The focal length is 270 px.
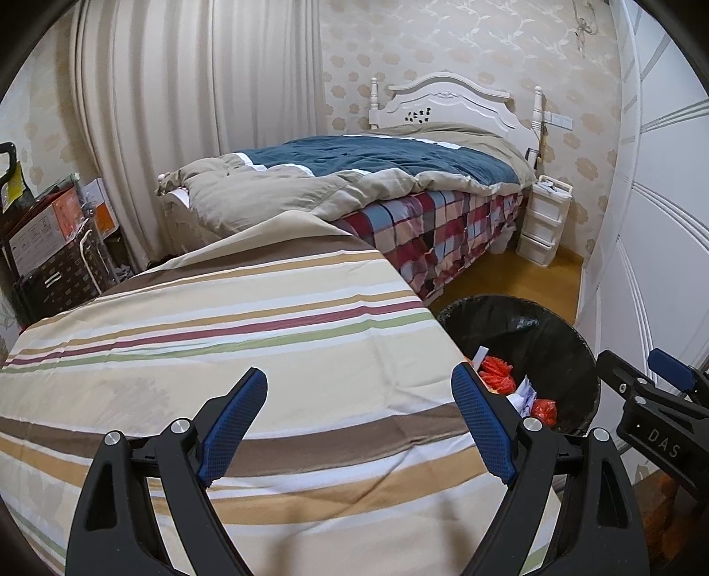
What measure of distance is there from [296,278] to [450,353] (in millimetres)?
197

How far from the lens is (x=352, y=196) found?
510 millimetres

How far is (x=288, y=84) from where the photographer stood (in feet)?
5.531

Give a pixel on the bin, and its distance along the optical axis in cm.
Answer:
[570,350], 32.5 cm

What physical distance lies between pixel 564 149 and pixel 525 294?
116.0cm

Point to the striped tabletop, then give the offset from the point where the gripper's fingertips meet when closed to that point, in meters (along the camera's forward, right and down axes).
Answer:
(247, 320), offset (0.135, -0.111, -0.012)

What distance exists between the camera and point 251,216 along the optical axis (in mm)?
450

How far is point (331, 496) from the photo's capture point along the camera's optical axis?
0.134m

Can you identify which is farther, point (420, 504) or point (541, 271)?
point (541, 271)

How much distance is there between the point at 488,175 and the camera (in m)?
0.951

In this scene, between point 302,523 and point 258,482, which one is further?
point 258,482

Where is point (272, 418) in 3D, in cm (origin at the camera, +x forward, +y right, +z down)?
(17.9, -6.1, 8.9)

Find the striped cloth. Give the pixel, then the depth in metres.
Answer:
(266, 336), 0.246 metres

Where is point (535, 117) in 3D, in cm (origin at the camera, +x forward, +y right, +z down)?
(127.7, 126.4, -126.5)

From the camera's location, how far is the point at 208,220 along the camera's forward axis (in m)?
0.521

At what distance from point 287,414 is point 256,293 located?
0.531 feet

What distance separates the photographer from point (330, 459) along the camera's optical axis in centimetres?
15.6

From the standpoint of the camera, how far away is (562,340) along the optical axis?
1.121 feet

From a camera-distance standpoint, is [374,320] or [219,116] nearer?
[374,320]

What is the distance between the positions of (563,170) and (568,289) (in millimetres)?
872
